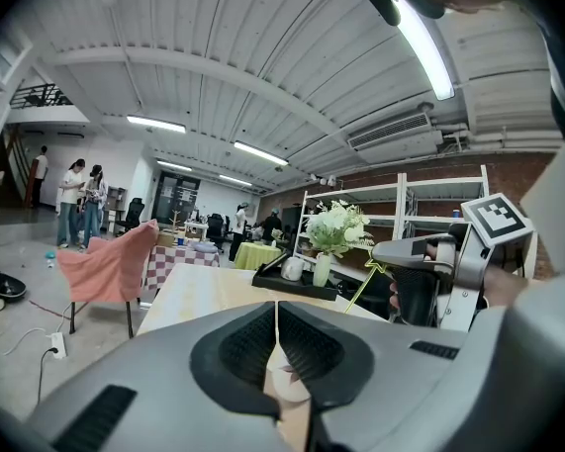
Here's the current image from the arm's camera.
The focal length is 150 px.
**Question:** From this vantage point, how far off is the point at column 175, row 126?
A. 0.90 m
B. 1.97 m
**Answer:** B

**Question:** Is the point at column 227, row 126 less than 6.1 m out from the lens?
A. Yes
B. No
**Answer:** A

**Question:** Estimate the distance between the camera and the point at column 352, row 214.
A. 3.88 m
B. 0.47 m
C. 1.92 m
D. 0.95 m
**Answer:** B

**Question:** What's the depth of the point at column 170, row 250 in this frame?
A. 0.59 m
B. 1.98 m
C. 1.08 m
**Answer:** C

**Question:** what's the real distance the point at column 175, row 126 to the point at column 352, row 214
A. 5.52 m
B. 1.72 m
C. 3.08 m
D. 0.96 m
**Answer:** C

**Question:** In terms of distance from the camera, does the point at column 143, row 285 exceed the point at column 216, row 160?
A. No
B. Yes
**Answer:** A

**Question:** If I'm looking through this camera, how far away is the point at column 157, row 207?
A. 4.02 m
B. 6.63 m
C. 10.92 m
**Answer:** A

